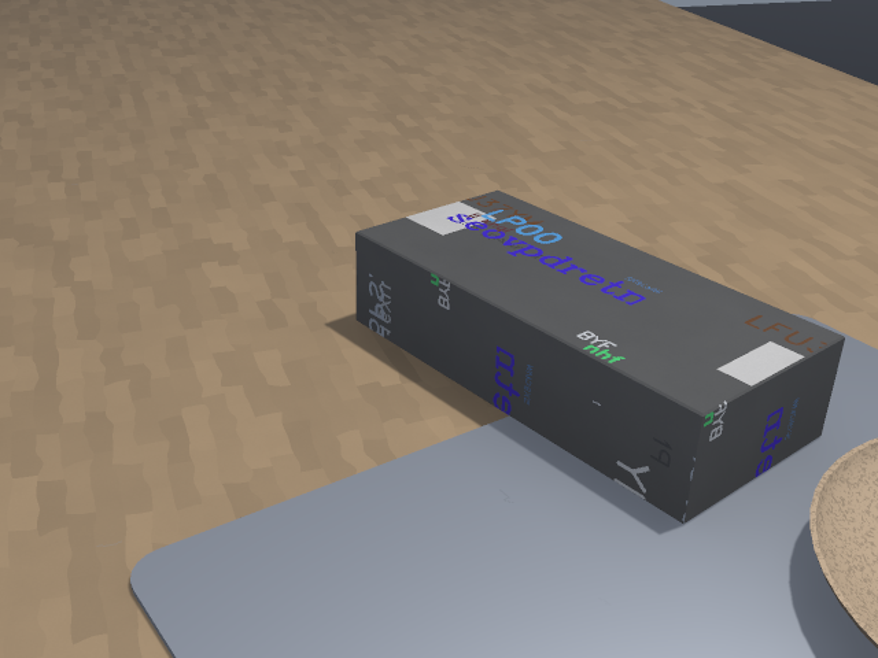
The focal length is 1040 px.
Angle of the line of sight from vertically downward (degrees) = 62
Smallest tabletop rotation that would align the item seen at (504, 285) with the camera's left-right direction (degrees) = 49
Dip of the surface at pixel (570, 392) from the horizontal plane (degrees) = 90
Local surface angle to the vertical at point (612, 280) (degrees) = 90
